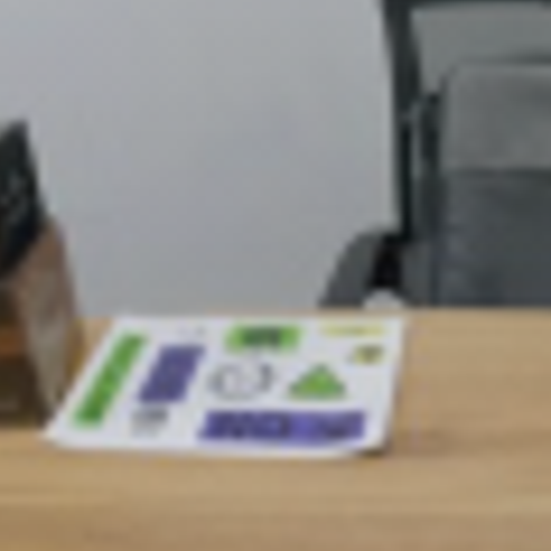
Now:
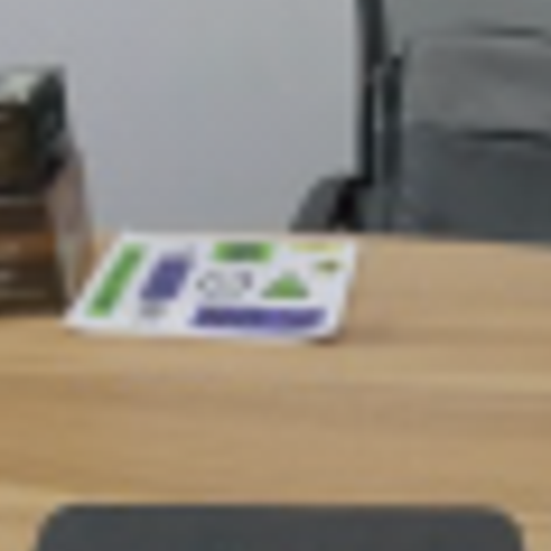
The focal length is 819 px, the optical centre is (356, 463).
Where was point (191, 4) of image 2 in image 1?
[208, 50]
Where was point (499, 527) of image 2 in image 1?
out of view
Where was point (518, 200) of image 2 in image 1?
out of view
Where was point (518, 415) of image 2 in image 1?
out of view
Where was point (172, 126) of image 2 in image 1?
[195, 182]
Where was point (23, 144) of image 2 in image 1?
out of view
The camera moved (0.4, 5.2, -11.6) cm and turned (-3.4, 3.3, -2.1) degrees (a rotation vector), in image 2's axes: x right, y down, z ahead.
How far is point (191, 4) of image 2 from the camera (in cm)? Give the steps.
Match in image 1: (208, 50)
Lens distortion: too large to triangulate
Depth by eye ≈ 146.8 cm
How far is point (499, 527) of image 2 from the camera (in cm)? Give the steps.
Match in image 1: out of view, so can't triangulate
Depth by eye ≈ 43.2 cm
